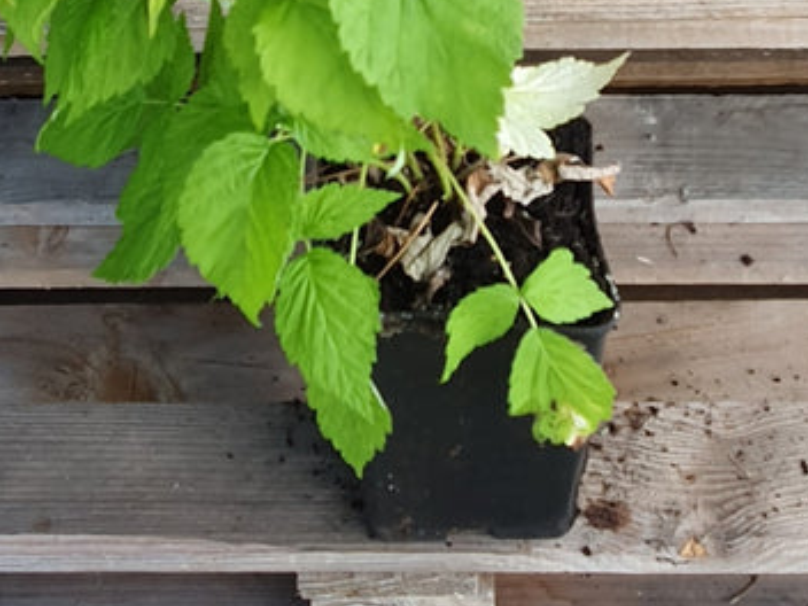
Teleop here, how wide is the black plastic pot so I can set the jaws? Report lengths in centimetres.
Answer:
I'd say 9.4 centimetres.
